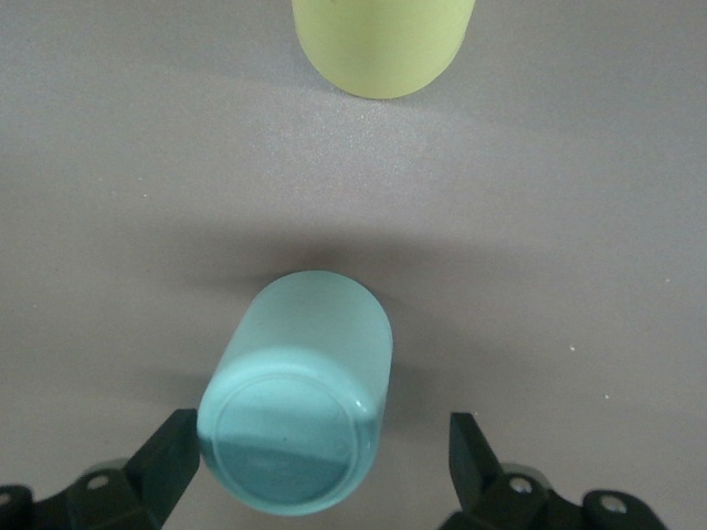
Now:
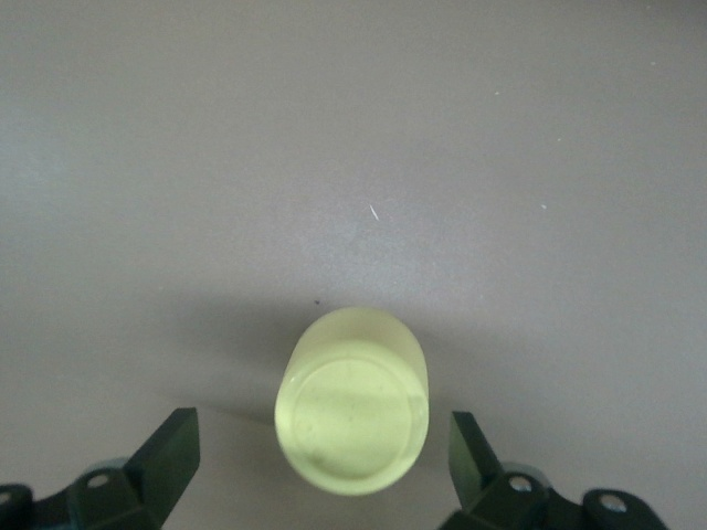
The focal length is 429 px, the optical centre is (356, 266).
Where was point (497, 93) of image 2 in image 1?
out of view
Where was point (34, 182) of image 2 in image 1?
out of view
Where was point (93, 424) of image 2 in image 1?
[52, 107]
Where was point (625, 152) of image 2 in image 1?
out of view
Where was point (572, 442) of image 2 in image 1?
[648, 74]
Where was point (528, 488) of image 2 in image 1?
on the gripper
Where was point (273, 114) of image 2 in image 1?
out of view
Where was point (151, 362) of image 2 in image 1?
[111, 18]
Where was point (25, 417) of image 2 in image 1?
out of view
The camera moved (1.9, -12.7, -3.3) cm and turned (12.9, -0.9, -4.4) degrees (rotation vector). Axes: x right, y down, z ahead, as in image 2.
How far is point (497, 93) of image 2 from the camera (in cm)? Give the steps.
Same point in image 1: out of view, so can't triangulate
Depth ≈ 24.5 cm
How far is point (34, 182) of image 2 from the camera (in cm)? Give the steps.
Same point in image 1: out of view, so can't triangulate
Depth ≈ 24.9 cm
